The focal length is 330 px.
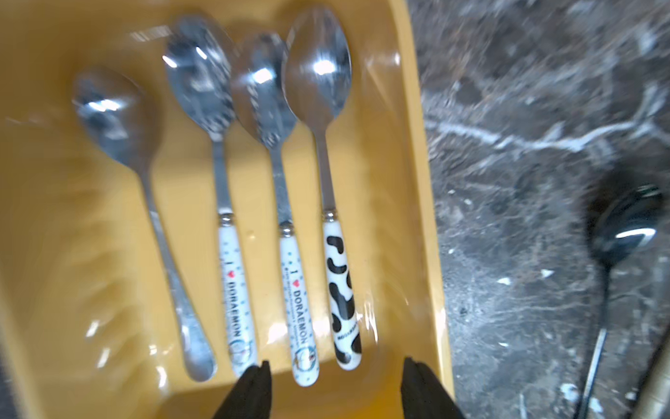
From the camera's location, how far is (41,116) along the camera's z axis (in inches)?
5.50

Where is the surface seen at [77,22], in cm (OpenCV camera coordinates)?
(-11.1, -7.5, 13.5)

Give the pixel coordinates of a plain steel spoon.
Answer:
[162, 237]

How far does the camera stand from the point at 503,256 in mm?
209

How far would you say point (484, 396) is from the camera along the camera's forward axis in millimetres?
224

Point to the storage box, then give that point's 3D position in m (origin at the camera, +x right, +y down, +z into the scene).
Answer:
(50, 211), at (-0.125, 0.001, 0.141)

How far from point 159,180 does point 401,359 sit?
163mm

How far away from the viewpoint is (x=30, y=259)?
12.9 cm

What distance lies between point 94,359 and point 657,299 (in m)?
0.337

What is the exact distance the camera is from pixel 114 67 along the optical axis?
0.161 metres

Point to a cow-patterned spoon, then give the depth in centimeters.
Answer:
[342, 292], 18.6 centimeters

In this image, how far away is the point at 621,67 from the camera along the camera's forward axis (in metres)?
0.196

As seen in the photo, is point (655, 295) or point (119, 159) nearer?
point (119, 159)

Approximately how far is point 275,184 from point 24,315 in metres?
0.113

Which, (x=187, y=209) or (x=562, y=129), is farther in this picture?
(x=562, y=129)

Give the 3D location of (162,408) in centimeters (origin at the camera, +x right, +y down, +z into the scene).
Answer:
(-9.9, 10.6, 19.1)

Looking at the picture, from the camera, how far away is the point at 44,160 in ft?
0.460

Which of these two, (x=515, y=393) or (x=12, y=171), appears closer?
(x=12, y=171)

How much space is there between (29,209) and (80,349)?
6.2 centimetres

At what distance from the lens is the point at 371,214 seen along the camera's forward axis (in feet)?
0.609
